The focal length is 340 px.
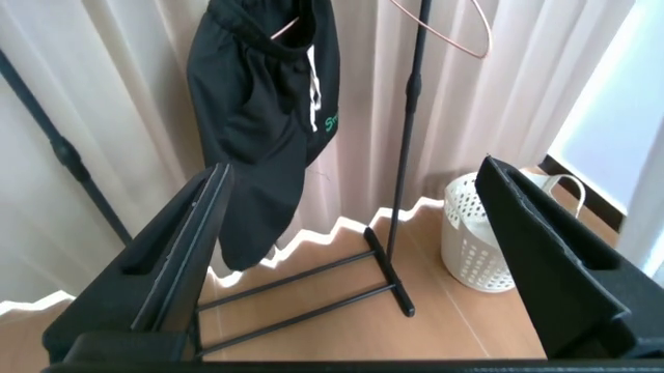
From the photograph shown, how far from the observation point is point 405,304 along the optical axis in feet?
4.13

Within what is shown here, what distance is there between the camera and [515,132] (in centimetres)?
147.5

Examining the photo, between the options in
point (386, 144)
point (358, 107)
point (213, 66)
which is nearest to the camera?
point (213, 66)

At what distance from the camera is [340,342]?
47.03 inches

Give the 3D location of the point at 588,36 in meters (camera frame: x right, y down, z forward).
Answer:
(0.947, -0.542, 1.216)

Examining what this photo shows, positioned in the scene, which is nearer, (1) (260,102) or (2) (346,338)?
(1) (260,102)

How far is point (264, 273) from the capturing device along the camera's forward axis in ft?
4.59

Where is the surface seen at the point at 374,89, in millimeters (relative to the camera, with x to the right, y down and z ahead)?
(141, -293, 1026)

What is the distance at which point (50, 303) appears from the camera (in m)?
1.31

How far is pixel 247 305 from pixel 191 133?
70.8cm

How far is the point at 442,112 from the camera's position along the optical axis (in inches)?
50.30

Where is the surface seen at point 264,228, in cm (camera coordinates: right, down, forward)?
(-13.2, 8.8, 71.6)

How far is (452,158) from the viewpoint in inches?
55.99

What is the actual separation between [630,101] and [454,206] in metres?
0.87

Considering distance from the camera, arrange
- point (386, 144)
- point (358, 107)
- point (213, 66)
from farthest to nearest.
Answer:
point (386, 144)
point (358, 107)
point (213, 66)

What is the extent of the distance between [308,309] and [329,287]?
4.67 inches

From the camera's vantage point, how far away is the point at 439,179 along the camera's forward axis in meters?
1.54

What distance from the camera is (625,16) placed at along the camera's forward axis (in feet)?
3.95

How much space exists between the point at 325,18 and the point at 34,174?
0.85 metres

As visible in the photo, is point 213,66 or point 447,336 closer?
point 213,66

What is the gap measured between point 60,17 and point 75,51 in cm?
6.7

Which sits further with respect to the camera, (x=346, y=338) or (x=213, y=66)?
(x=346, y=338)

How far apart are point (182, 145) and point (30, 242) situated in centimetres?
60.2
